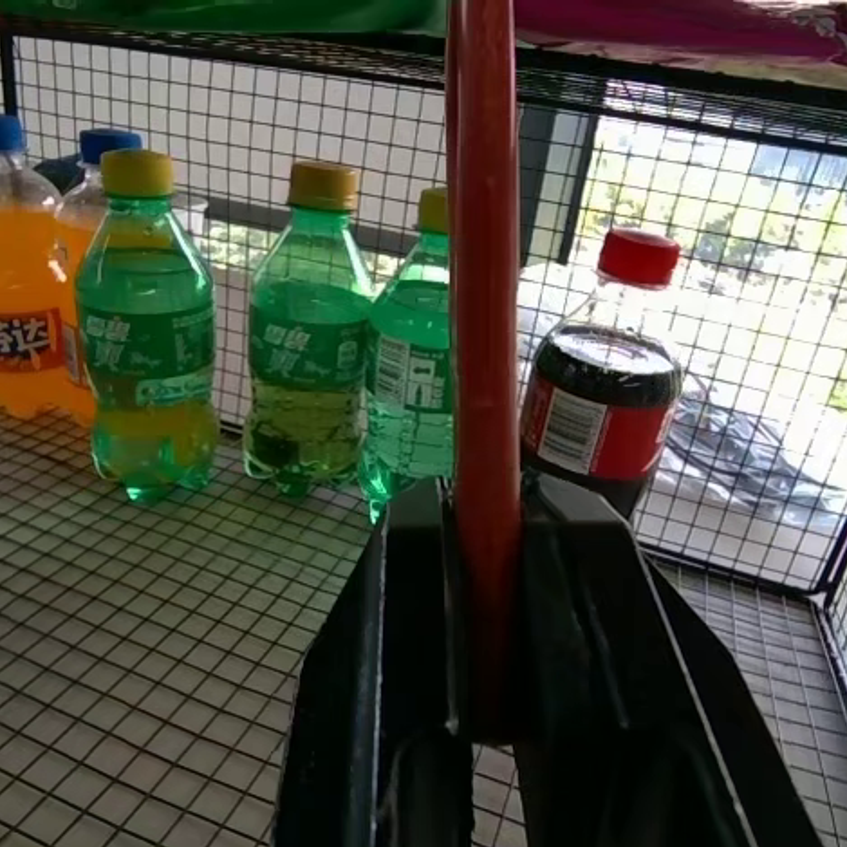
Please work out how wide the cap at (x=320, y=185) is. Report lengths in cm. -> 1.9
I'd like the real length of the cap at (x=320, y=185), please. Report lengths in cm. -> 2.9
